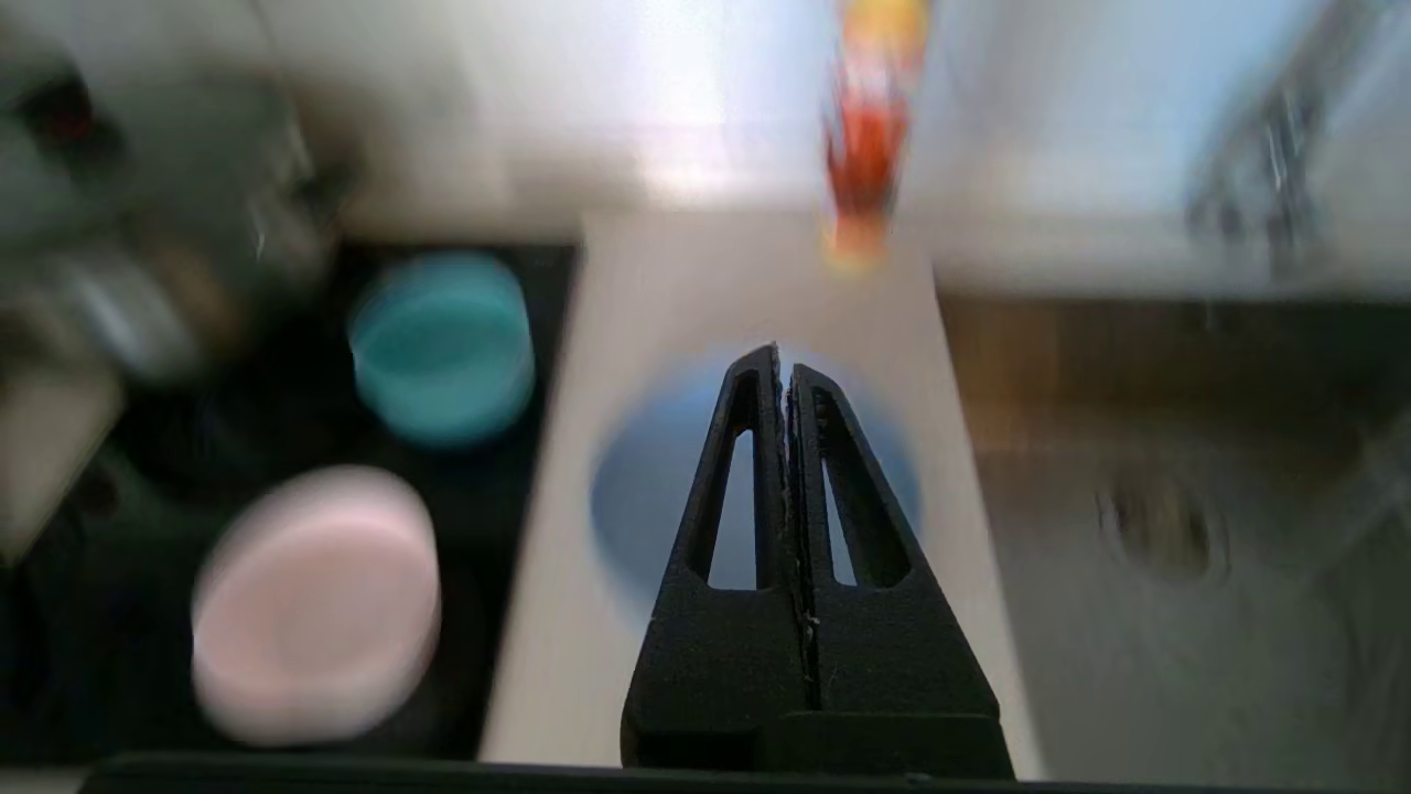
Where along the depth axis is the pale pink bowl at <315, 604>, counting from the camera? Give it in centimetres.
The estimated depth of the pale pink bowl at <315, 604> from the camera is 42.3 cm.
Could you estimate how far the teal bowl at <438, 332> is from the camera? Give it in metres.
The teal bowl at <438, 332> lies at roughly 0.532 m from the camera.
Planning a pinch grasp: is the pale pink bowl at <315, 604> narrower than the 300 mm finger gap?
Yes
